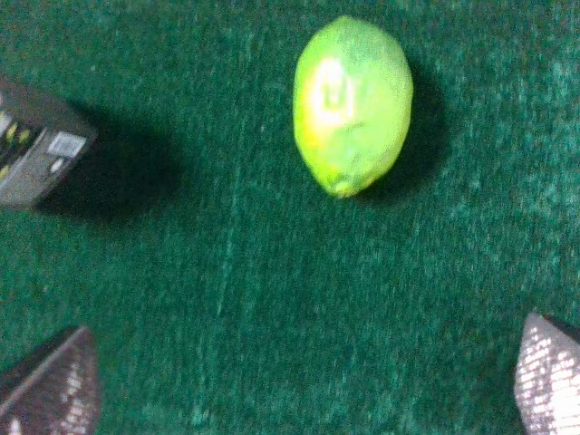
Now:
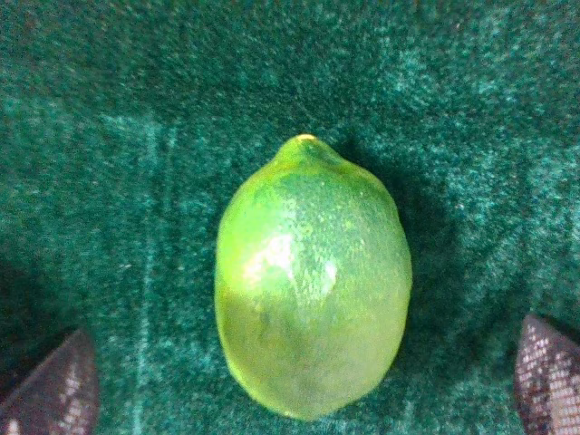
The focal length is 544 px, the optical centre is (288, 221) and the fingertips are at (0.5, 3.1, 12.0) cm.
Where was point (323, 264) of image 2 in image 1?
[361, 59]
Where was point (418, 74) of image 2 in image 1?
out of view
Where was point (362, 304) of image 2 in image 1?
[384, 83]
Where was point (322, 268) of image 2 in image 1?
[360, 61]
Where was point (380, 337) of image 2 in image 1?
[393, 110]
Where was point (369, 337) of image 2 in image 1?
[387, 106]
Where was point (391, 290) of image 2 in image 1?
[400, 81]
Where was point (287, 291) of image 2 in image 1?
[341, 76]
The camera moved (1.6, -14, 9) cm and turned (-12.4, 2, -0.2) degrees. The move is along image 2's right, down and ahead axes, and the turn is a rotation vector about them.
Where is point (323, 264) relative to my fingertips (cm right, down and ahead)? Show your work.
In image 1: (361, 59)
Lens distortion: small
Corrected for the turn = (361, 59) rotated by (12.4, -2, 0.2) degrees = (349, -79)
Disparity in y = -79 - 264 = -343 px
Pixels from centre = -79 - 221 = -300 px
Depth = (focal length * move down - pixels from centre * move ahead) / disparity = (544 * (-14) - (-300) * 9) / (-343) = (-7616 - (-2700)) / (-343) = -4916 / (-343) = 14.3 cm
Right of the camera = (x - centre x) * depth / focal length = (323 - 288) * 14.3 / 544 = 0.9 cm
Down from the camera = (y - centre y) * depth / focal length = (264 - 221) * 14.3 / 544 = 1.1 cm
Offset = (right, down, depth) - fingertips = (0.9, 1.1, 14.3) - (0.5, 3.1, 12.0) = (0.4, -2.0, 2.3) cm
Would the fingertips close on that exact spot? no
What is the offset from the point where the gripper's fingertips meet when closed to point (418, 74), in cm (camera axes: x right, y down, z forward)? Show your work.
In image 1: out of view, so can't triangulate
Depth: about 19.3 cm
Right of the camera = (x - centre x) * depth / focal length = (418 - 288) * 19.3 / 544 = 4.6 cm
Down from the camera = (y - centre y) * depth / focal length = (74 - 221) * 19.3 / 544 = -5.2 cm
Offset = (right, down, depth) - fingertips = (4.6, -5.2, 19.3) - (0.5, 3.1, 12.0) = (4.1, -8.3, 7.3) cm
Would the fingertips close on that exact spot? no
